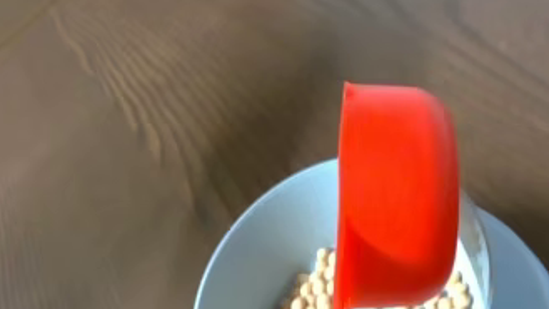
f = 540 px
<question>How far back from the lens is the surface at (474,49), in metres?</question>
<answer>around 0.364 m</answer>
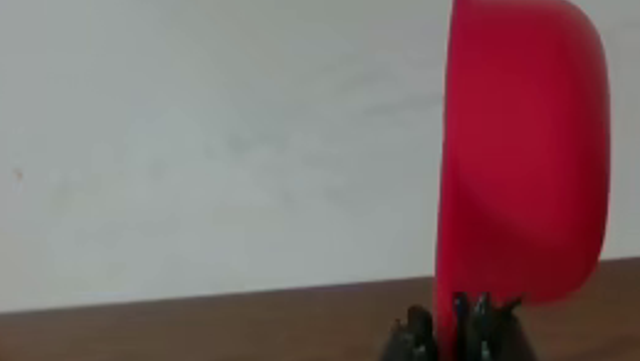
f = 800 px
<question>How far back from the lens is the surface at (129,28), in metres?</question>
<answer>around 0.578 m</answer>
